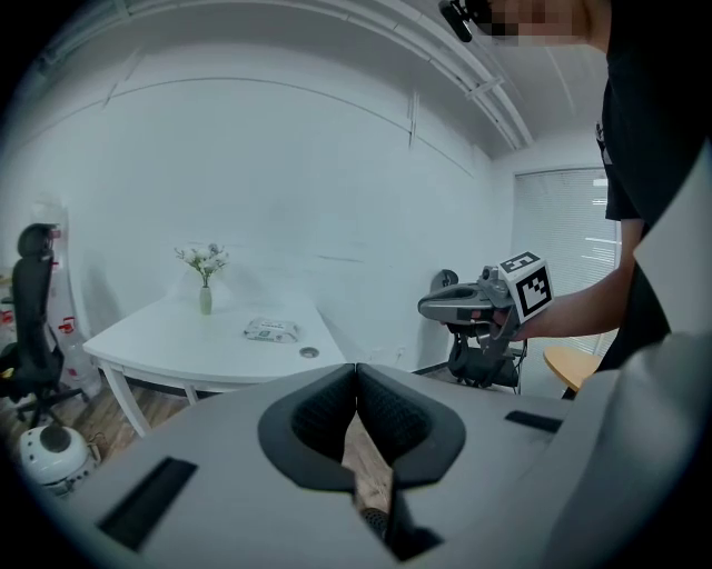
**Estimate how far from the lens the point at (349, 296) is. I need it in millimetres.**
1224 mm.

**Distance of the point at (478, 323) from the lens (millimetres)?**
226 mm.

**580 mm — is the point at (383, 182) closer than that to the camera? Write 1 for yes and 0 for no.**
0

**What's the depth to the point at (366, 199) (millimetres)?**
1121 mm.

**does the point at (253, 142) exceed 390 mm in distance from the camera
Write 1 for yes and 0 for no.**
1

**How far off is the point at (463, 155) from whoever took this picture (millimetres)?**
1438 mm.

